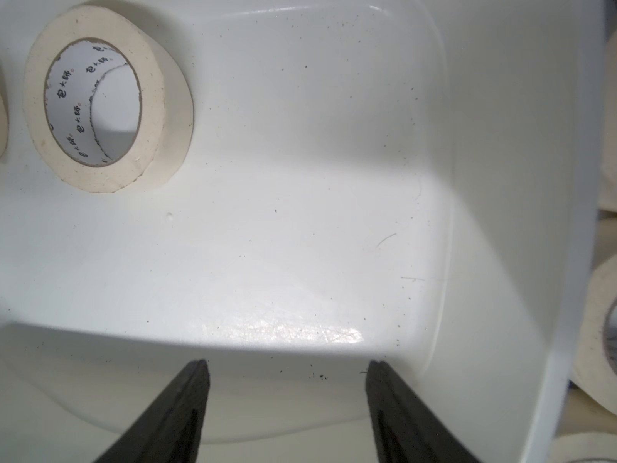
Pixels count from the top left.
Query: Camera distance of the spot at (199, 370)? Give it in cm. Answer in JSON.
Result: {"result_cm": 8.6}
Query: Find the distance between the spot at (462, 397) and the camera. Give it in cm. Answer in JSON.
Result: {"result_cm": 15.9}
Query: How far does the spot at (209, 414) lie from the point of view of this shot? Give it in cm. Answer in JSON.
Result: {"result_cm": 20.8}
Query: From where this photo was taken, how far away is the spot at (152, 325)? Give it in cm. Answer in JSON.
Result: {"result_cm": 23.4}
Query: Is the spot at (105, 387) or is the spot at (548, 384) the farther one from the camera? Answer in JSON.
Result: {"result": "spot at (105, 387)"}
